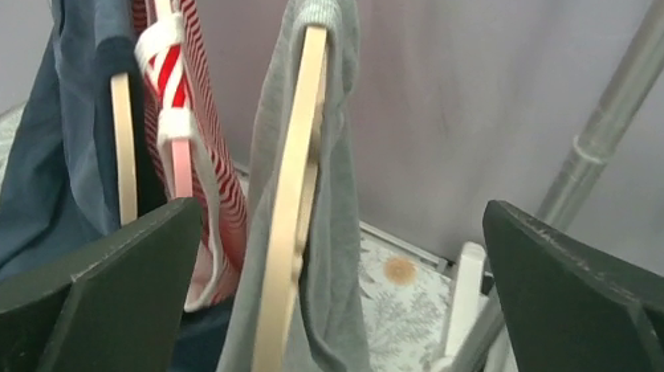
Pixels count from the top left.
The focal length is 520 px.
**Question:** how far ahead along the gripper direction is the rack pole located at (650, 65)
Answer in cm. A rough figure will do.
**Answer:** Around 11 cm to go.

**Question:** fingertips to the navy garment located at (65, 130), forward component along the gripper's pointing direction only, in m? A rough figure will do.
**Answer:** Roughly 0.22 m.

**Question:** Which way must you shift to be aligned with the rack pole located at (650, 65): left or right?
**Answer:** Hmm, right.

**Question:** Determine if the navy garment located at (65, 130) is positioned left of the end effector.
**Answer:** yes

